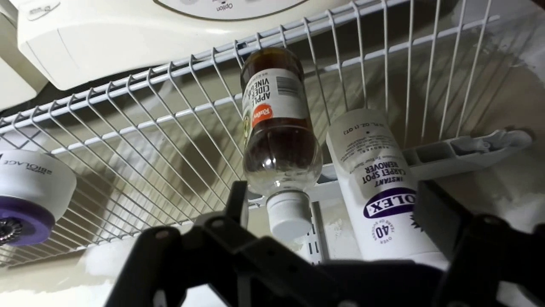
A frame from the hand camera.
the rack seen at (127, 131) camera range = 378 mm
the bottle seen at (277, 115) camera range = 240 mm
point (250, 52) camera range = 318 mm
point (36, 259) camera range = 620 mm
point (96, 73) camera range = 572 mm
